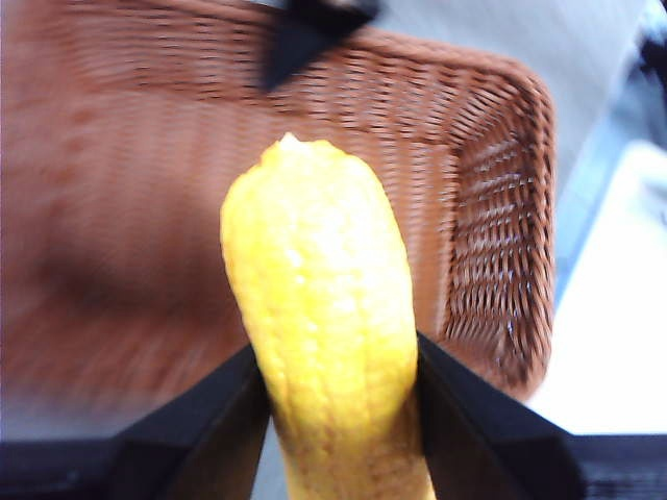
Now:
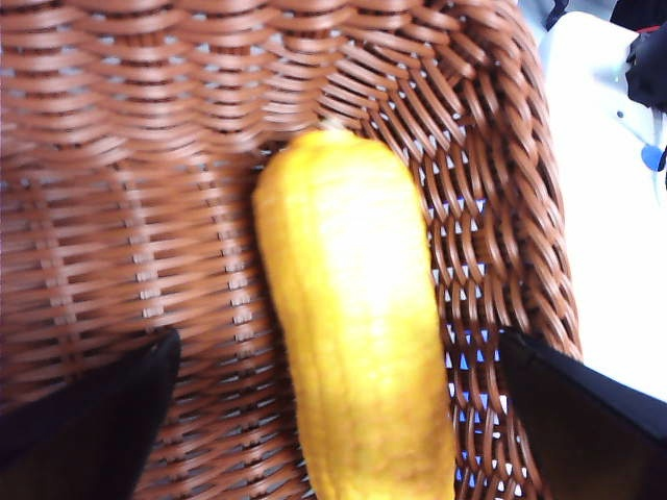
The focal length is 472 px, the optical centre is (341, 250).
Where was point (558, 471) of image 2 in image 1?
on the gripper
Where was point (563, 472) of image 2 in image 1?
on the gripper
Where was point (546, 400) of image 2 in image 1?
on the gripper
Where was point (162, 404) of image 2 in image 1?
on the gripper
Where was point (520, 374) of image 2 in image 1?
on the gripper
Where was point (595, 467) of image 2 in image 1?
on the gripper
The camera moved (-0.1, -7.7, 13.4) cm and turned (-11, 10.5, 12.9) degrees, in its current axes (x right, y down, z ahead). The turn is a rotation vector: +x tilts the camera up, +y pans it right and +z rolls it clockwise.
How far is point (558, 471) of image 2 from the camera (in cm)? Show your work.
Same point in image 1: it moves with the camera, so can't triangulate
Depth ≈ 10.7 cm
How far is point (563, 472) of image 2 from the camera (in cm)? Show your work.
Same point in image 1: it moves with the camera, so can't triangulate
Depth ≈ 10.4 cm
